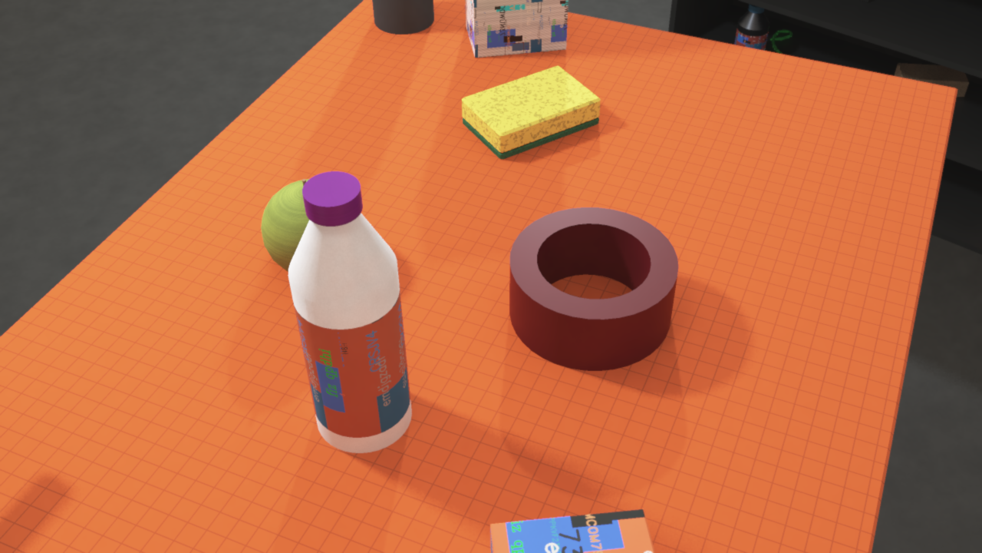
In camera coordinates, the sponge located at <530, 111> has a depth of 86.1 cm.
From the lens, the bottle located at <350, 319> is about 55.7 cm away.
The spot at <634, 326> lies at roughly 66.1 cm from the camera.
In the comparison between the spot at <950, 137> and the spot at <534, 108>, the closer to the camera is the spot at <534, 108>.
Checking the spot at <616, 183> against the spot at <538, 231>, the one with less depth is the spot at <538, 231>.
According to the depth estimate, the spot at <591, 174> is 83.9 cm from the camera.
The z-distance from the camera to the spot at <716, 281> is 74.4 cm.
